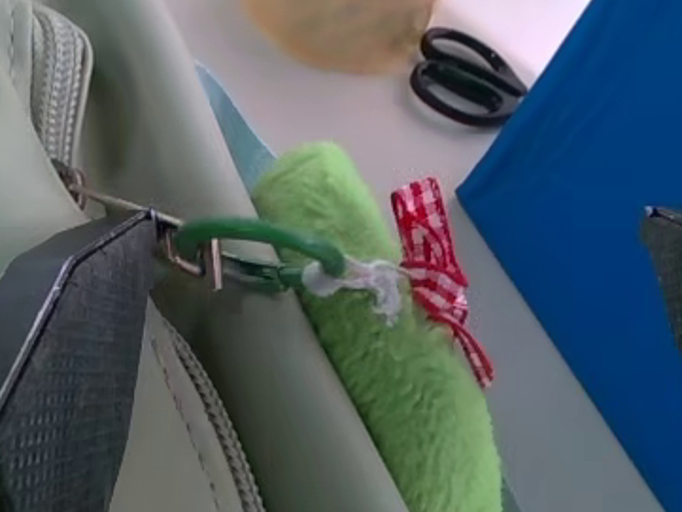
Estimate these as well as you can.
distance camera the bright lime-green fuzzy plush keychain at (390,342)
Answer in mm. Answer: About 114 mm.
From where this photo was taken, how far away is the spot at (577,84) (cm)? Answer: About 26.0 cm.
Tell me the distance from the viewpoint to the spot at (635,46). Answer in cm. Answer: About 23.6 cm.
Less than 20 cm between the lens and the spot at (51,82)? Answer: Yes.
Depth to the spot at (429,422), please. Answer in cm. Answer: About 11.1 cm.
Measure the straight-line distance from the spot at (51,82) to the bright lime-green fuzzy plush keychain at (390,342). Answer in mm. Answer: About 67 mm.
